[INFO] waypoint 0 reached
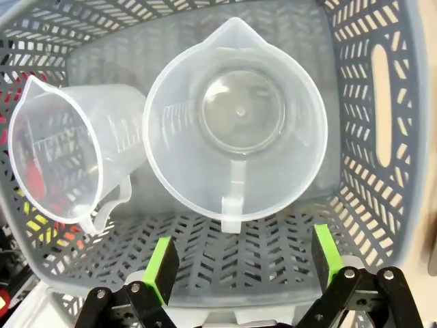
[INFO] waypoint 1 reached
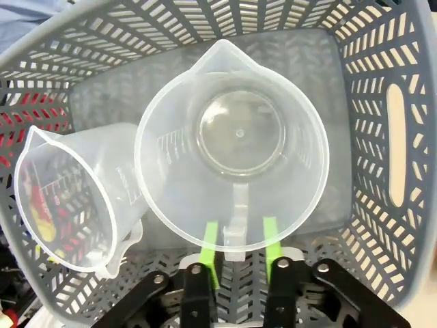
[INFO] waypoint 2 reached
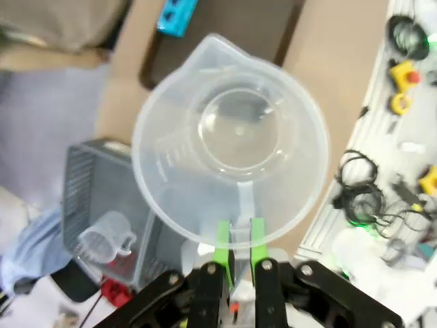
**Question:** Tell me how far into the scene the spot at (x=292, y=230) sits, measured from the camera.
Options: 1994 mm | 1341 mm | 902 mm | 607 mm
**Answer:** 607 mm

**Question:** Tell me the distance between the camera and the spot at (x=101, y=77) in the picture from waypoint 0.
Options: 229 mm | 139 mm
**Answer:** 229 mm

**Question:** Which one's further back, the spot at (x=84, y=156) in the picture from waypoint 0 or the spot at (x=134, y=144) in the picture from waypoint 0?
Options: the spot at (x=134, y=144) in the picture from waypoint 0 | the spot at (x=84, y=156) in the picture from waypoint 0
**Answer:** the spot at (x=84, y=156) in the picture from waypoint 0

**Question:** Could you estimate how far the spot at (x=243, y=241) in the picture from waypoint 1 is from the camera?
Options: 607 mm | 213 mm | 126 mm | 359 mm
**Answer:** 126 mm

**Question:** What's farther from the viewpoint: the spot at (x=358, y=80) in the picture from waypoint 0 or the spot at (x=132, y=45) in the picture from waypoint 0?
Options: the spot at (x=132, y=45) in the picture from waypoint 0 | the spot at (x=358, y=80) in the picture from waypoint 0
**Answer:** the spot at (x=132, y=45) in the picture from waypoint 0

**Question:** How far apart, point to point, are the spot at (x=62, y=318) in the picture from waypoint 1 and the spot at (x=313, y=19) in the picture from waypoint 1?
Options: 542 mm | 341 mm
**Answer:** 341 mm

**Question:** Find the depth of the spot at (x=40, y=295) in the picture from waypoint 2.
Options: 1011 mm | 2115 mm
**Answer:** 2115 mm

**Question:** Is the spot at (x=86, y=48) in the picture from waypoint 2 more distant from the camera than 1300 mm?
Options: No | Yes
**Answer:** No

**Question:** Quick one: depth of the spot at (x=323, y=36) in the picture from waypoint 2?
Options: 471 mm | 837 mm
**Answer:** 471 mm

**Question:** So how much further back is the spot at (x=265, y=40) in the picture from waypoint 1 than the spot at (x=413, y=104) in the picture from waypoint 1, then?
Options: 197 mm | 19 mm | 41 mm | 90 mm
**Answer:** 90 mm

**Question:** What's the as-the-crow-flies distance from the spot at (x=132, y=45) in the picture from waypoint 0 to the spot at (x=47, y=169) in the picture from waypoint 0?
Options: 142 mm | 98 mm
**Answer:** 142 mm

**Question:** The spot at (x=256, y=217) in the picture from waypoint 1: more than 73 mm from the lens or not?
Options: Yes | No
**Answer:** Yes

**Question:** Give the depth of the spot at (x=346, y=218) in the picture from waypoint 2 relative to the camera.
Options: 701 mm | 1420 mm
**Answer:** 701 mm

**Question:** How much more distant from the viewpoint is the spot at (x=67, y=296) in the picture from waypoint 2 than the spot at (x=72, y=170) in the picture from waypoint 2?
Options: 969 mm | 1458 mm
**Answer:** 969 mm

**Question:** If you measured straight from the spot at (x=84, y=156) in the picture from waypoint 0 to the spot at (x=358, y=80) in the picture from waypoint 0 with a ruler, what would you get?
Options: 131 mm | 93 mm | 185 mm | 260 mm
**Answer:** 260 mm

